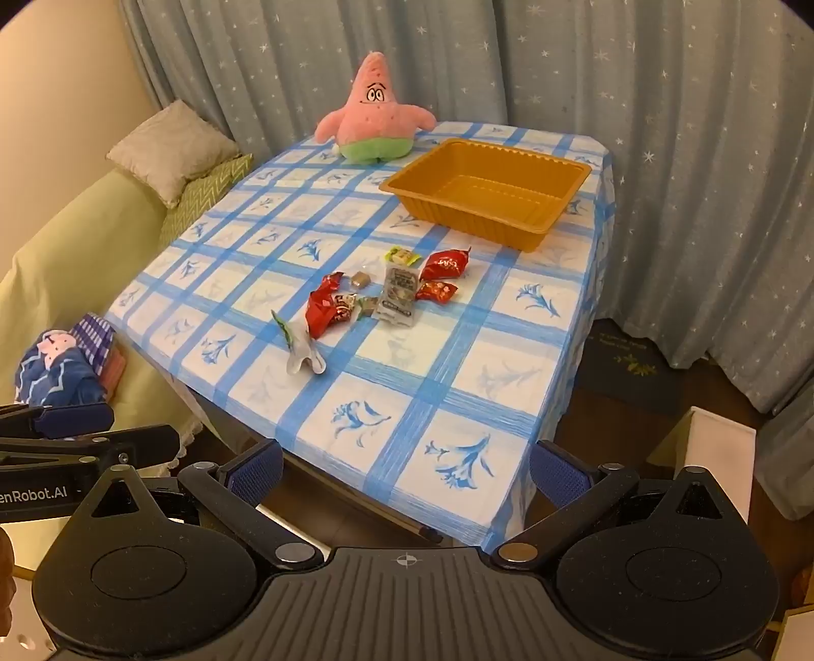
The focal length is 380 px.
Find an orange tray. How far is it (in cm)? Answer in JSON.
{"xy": [498, 193], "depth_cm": 59.5}
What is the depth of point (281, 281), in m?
0.545
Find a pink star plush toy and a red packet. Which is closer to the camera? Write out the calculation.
Pink star plush toy: pixel (374, 127), depth ≈ 66.5 cm
Red packet: pixel (445, 265), depth ≈ 46.2 cm
Comparison: 46.2 < 66.5
Closer to the camera: red packet
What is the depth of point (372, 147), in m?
0.701
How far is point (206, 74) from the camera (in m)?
1.100
